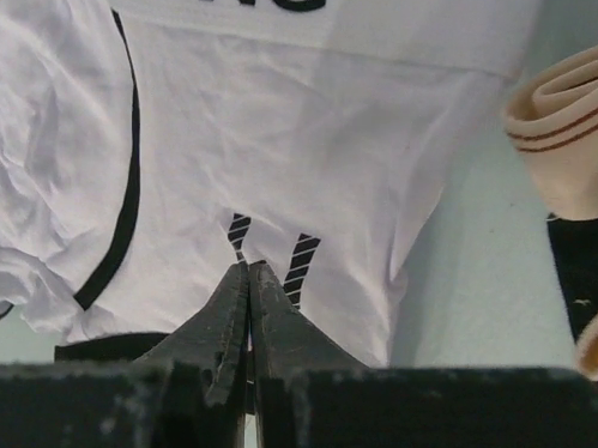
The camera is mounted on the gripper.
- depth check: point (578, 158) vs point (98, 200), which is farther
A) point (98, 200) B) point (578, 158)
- A
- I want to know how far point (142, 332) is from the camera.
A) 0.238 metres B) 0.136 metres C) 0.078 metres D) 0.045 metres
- A
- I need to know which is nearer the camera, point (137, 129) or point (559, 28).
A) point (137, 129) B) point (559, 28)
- B
